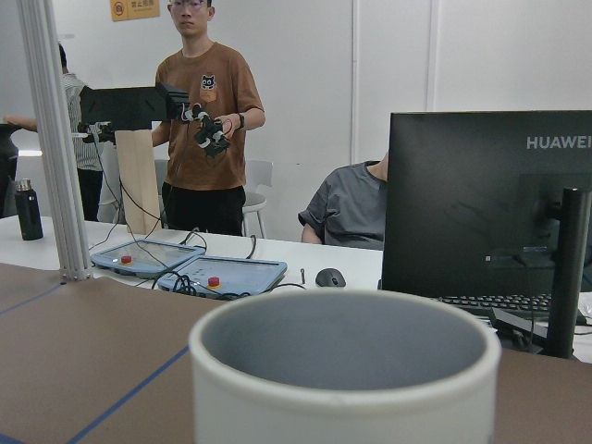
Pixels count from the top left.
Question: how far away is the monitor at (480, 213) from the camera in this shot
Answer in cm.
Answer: 70.6

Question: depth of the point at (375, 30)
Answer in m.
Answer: 2.386

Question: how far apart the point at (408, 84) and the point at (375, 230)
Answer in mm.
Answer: 1220

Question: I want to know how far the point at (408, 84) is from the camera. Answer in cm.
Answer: 240.1

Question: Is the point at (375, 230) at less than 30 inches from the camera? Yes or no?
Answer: No.

